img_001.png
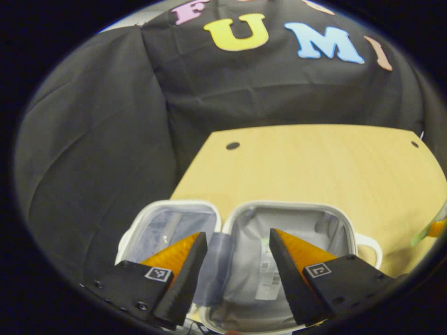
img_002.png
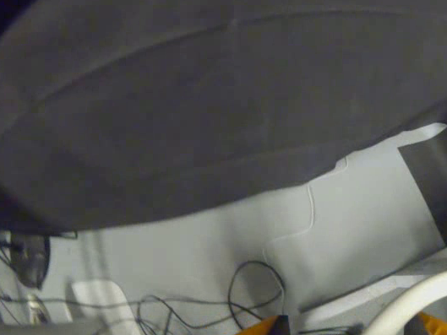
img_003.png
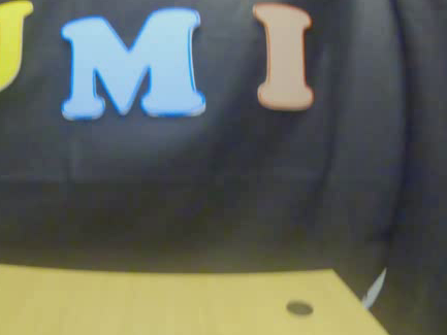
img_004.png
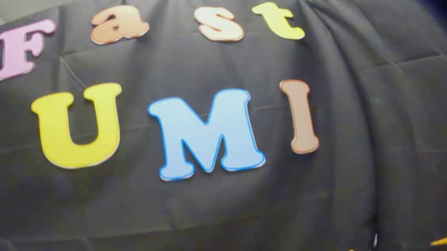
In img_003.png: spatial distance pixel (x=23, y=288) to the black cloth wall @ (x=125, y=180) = 399 millimeters.
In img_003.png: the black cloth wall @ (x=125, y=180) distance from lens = 807 millimeters.
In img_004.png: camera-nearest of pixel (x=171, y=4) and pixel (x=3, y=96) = Pixel (x=3, y=96).
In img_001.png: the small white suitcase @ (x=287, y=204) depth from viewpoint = 260 millimeters.
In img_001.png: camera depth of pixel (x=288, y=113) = 778 millimeters.
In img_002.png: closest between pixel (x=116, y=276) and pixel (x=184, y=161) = Pixel (x=184, y=161).
